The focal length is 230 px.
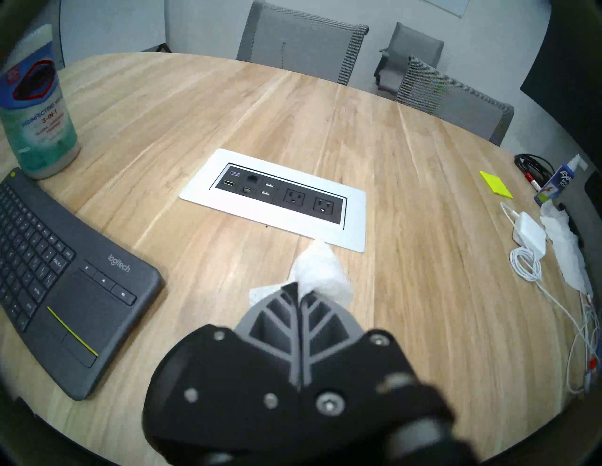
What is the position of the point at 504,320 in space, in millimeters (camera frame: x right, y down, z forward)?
(285, 130, 260)

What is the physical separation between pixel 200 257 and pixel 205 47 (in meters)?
2.811

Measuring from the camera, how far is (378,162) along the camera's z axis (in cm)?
42.7

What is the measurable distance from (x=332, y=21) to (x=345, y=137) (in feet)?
1.830

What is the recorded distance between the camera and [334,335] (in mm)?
84

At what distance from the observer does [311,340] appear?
0.075m

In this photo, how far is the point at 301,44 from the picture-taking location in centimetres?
75.1

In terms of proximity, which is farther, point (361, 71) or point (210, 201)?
point (361, 71)

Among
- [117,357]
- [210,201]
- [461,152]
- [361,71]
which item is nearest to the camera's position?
[117,357]

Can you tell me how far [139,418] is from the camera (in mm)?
141

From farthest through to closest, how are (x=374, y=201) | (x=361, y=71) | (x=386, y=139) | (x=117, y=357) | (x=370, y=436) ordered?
1. (x=361, y=71)
2. (x=386, y=139)
3. (x=374, y=201)
4. (x=117, y=357)
5. (x=370, y=436)

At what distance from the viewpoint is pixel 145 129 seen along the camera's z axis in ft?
1.179

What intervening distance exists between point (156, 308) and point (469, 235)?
44.8cm

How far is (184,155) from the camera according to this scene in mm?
334

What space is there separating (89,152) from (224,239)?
0.913 ft

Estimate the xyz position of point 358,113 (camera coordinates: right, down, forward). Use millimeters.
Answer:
(153, -289, 559)

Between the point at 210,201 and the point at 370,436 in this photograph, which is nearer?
the point at 370,436

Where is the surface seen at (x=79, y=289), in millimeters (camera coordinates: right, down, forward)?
(-200, 58, 174)

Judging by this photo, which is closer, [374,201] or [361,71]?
[374,201]

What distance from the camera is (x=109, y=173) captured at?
0.934ft

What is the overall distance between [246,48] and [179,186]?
2.769ft

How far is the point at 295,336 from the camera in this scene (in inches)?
3.02

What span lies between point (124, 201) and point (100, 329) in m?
0.164
